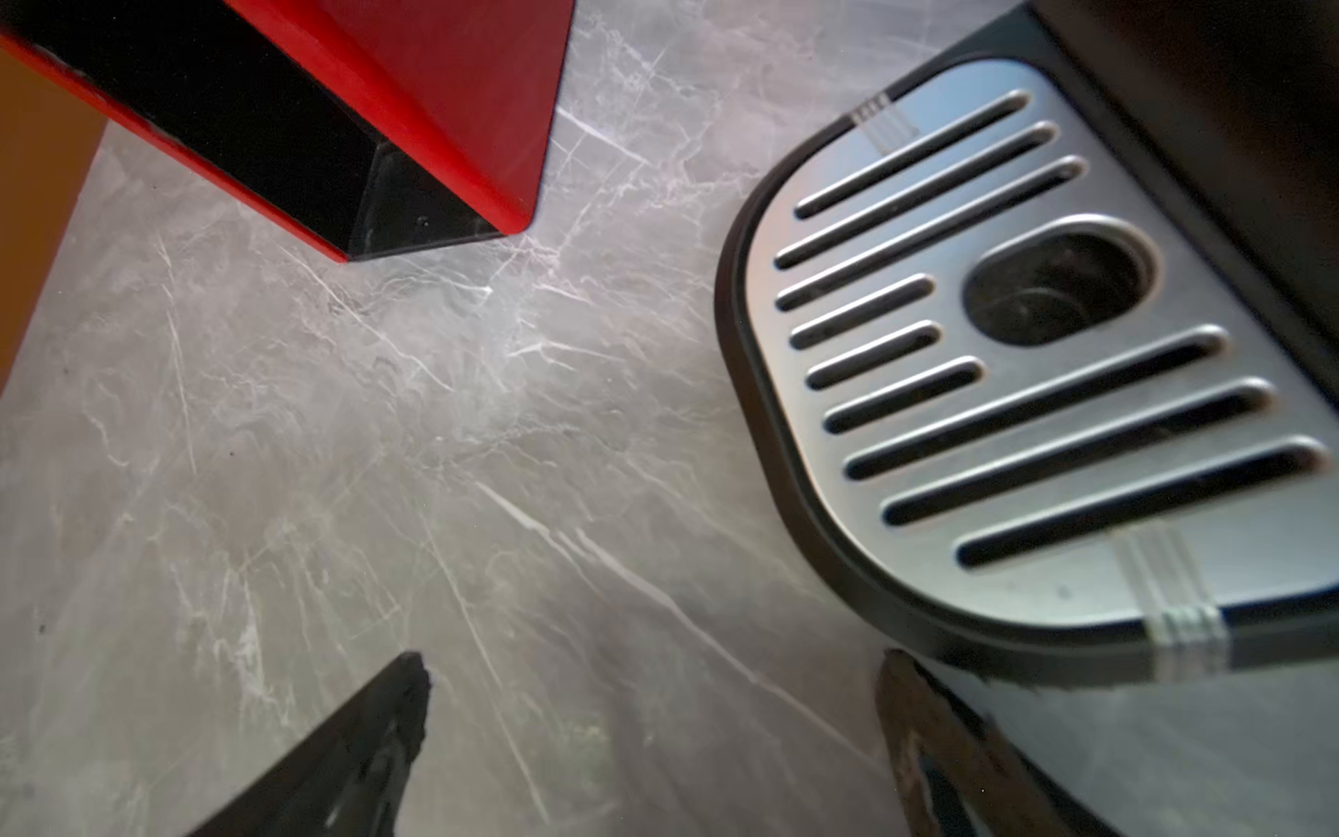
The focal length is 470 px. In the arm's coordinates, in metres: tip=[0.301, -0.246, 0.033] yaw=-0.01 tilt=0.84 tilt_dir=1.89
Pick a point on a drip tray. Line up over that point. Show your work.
Drip tray: pixel (1016, 378)
Spot straight below the gripper: (686, 660)
Gap right in the picture ≈ 0.070 m
Gap up in the picture ≈ 0.049 m
Picture right, in the arm's axes = (cos(yaw), sin(yaw)) = (cos(-0.01), sin(-0.01)) = (1.000, -0.010)
Picture up, in the arm's axes = (-sin(yaw), cos(yaw)) = (0.010, 1.000)
Move = gap right · picture right + gap up · picture up = 0.070 · (1.000, -0.010) + 0.049 · (0.010, 1.000) = (0.070, 0.048) m
Target = tip + move = (0.301, -0.246) + (0.070, 0.048) = (0.371, -0.198) m
Distance to move = √(0.070² + 0.048²) = 0.085 m
Lined up before the move (within 0.02 m)? 0.085 ≥ 0.02, so no
